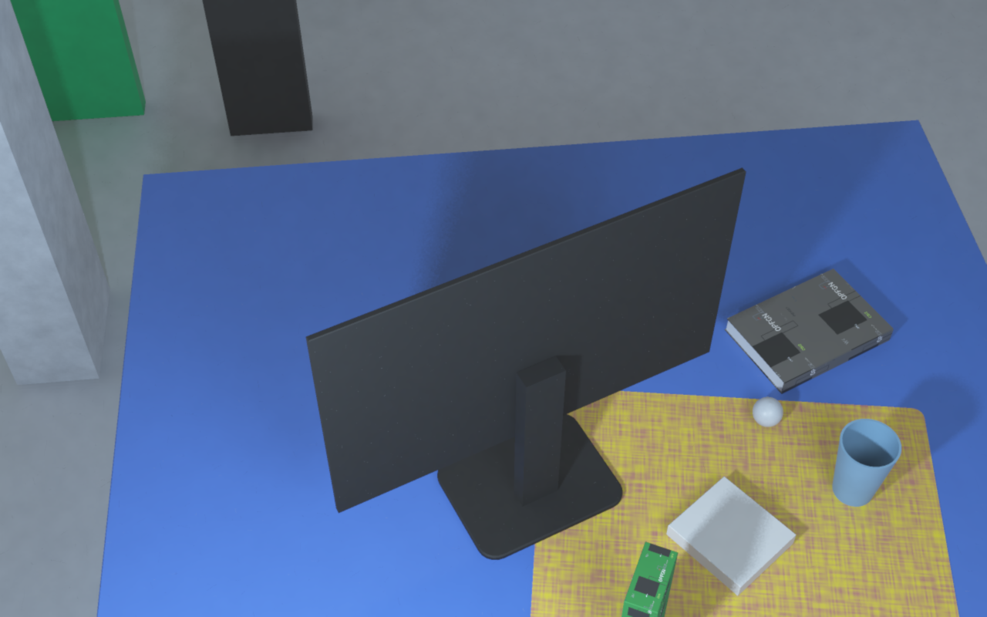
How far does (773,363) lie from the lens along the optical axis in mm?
1895

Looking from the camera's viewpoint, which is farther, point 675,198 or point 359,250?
point 359,250

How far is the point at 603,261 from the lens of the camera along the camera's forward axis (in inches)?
58.71

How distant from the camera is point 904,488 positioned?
1.786 metres

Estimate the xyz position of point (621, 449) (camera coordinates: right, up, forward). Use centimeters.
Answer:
(18.2, -19.9, 182.9)

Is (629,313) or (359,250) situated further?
(359,250)

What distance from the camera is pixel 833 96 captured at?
3.501m

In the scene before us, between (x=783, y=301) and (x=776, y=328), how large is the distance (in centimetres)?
5.7

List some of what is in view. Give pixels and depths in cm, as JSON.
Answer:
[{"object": "ball", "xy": [767, 412], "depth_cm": 182.3}, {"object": "book", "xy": [808, 330], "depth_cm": 193.5}]

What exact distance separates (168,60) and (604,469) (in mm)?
2287

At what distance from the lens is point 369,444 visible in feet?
5.002

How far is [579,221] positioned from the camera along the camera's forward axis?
2.120 metres

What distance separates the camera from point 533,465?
1.691 metres

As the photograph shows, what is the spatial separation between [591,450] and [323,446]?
379 mm

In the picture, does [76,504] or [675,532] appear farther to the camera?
[76,504]

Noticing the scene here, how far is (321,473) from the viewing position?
180.4 centimetres

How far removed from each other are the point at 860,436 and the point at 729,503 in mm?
200

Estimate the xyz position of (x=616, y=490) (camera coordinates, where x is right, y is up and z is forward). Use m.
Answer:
(0.169, -0.250, 1.772)
